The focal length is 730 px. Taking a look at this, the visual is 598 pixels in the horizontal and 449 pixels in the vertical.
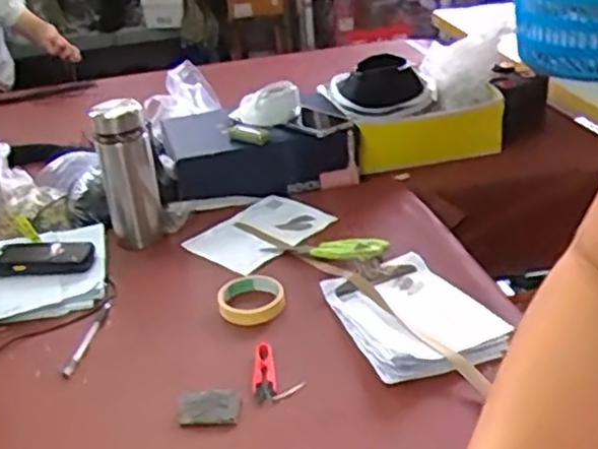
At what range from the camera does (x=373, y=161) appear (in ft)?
4.03

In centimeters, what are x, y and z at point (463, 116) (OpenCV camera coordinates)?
(28.1, -18.5, 126.9)

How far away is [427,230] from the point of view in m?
1.07

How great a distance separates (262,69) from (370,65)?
897mm

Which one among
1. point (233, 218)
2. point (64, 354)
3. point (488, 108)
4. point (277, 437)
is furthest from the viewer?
point (488, 108)

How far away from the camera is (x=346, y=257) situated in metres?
1.00

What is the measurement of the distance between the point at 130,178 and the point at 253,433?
1.481 ft

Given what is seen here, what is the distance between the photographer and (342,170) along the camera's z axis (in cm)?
120.9

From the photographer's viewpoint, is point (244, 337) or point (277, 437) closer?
point (277, 437)

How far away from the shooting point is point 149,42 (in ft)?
8.84

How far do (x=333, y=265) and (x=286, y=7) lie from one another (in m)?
1.71

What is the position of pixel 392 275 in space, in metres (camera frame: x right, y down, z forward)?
(0.123, 0.068, 0.970)

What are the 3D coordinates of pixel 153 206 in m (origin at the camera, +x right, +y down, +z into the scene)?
(-0.223, -0.027, 1.113)

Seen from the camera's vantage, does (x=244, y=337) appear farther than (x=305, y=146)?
No

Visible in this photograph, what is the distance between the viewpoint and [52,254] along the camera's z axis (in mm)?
1076

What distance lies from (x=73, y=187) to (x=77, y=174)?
0.161 ft

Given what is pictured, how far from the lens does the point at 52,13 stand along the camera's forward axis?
2625mm

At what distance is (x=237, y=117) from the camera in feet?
3.93

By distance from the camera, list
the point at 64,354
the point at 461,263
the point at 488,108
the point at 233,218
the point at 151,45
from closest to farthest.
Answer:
the point at 64,354
the point at 461,263
the point at 233,218
the point at 488,108
the point at 151,45

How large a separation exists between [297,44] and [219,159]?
146.6 centimetres

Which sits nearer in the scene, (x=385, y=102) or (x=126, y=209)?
(x=126, y=209)

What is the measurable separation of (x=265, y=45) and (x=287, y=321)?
5.756 feet

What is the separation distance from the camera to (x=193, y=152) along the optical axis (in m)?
1.17
